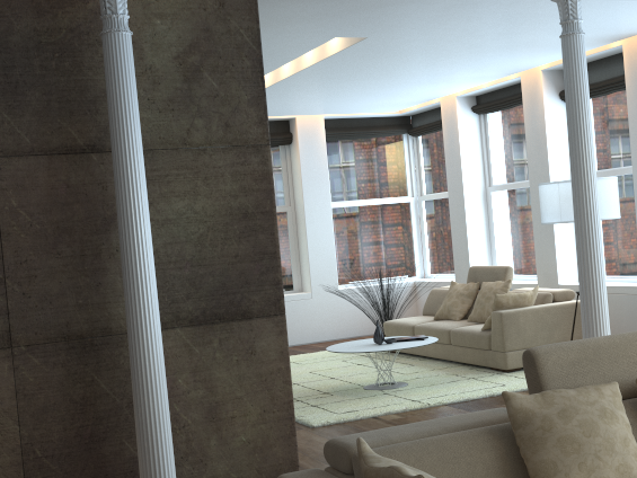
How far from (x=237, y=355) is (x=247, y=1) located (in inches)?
81.1

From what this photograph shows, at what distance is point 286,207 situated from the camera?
13526 mm

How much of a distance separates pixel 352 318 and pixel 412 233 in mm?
1622

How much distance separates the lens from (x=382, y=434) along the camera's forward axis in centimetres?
369

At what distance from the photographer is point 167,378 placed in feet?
18.5

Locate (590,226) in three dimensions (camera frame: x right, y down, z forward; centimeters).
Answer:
(176, -8, 641)

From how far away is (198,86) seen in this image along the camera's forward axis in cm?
576

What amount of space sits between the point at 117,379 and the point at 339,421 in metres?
2.57

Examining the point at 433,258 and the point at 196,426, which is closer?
the point at 196,426

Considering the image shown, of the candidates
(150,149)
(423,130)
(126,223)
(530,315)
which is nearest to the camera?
(126,223)

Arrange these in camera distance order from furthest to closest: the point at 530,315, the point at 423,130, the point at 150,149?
the point at 423,130 → the point at 530,315 → the point at 150,149

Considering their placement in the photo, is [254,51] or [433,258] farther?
[433,258]

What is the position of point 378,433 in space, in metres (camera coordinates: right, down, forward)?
(0.22, 0.73, 3.72)

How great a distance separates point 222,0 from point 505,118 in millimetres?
6863

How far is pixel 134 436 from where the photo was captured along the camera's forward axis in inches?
219

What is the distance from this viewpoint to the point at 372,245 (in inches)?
551

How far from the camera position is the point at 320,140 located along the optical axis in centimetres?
1338

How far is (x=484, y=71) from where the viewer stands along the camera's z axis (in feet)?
34.3

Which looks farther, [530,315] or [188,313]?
[530,315]

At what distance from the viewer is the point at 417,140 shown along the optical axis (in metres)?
14.2

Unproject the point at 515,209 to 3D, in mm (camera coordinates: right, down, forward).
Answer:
(2382, -361, 11971)

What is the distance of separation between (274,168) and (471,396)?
20.1 feet

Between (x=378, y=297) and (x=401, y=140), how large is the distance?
2.84 metres
